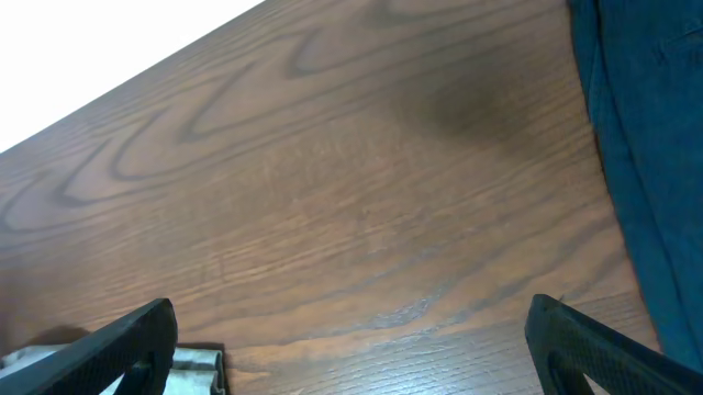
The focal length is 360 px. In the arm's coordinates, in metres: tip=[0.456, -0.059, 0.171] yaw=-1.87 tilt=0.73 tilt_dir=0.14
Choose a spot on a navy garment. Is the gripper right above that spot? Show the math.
Navy garment: pixel (638, 36)
Going straight down, the gripper lands at: (435, 294)
Gap right in the image ~ 0.142 m
Gap up in the image ~ 0.168 m
Image right, in the arm's axes = (cos(yaw), sin(yaw)) = (cos(-1.87), sin(-1.87)) = (-0.295, -0.956)
Image up, in the arm's axes = (-sin(yaw), cos(yaw)) = (0.956, -0.295)
Move = gap right * image right + gap up * image up = 0.142 * (-0.295, -0.956) + 0.168 * (0.956, -0.295) = (0.119, -0.185) m
Goal = tip + move = (0.456, -0.059) + (0.119, -0.185) = (0.575, -0.244) m
Length of the move = sqrt(0.119**2 + (-0.185)**2) = 0.220 m
Lined up (within 0.02 m)? 0.220 >= 0.02, so no
